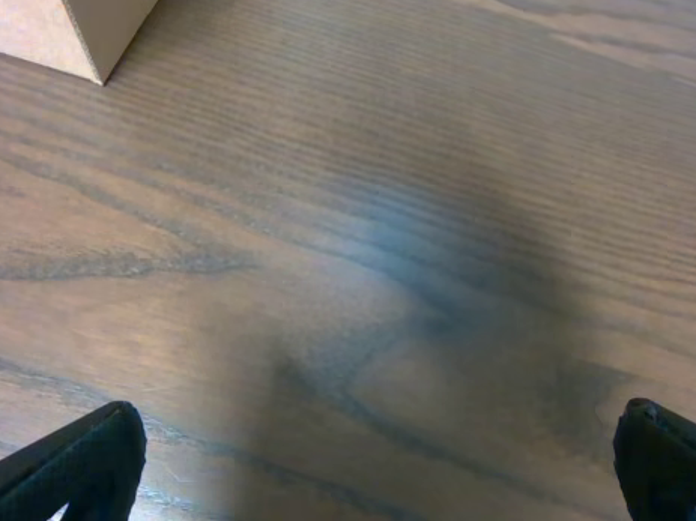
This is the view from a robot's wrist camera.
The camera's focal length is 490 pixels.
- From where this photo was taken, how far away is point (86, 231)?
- ~0.183 metres
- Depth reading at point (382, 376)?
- ~0.176 metres
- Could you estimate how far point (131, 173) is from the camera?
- ~0.195 metres
